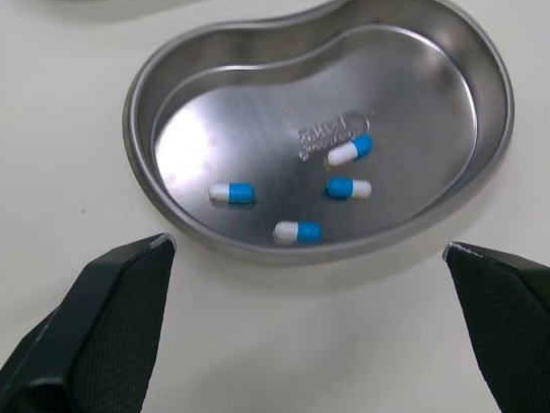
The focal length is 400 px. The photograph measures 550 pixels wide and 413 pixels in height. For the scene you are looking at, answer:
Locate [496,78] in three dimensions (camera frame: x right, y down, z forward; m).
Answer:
(0.106, -0.061, 0.189)

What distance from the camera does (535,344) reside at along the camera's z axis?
0.214 feet

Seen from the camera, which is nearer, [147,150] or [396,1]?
[147,150]

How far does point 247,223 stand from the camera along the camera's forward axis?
0.539ft

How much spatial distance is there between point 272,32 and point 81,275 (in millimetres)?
150

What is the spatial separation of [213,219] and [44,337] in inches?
4.18

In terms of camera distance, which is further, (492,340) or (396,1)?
(396,1)

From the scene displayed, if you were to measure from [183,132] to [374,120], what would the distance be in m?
0.091

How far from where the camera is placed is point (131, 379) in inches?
2.73

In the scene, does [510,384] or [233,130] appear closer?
[510,384]

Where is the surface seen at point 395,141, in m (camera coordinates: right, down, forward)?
(0.057, -0.031, 0.189)

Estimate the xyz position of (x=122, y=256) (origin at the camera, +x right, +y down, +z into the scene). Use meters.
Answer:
(-0.030, 0.010, 0.077)

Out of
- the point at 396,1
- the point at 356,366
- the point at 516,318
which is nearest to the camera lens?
the point at 516,318

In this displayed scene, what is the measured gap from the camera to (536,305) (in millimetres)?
66

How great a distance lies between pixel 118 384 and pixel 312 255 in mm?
91

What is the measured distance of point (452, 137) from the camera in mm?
192

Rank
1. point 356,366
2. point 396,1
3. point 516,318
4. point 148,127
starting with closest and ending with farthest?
1. point 516,318
2. point 356,366
3. point 148,127
4. point 396,1

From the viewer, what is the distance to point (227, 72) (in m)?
0.184

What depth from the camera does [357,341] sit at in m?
0.148

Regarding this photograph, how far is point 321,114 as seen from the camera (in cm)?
18.9

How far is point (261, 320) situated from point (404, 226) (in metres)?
0.066

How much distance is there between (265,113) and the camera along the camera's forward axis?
185 mm

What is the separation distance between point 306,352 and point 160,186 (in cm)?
8.4
